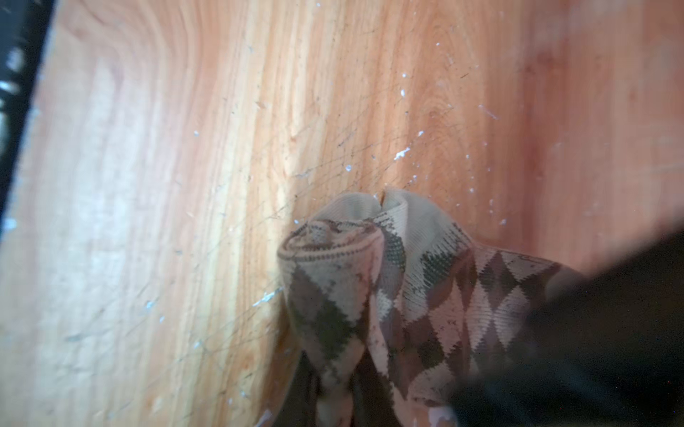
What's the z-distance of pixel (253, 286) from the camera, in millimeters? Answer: Close to 97 mm.
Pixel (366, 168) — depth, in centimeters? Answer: I'd say 12.2 cm.
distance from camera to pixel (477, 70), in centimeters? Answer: 16.2 cm, roughly.
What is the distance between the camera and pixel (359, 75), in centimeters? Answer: It's about 12.2 cm away.
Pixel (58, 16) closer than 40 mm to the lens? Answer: No
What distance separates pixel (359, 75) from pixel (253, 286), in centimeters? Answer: Just about 10.7 cm.
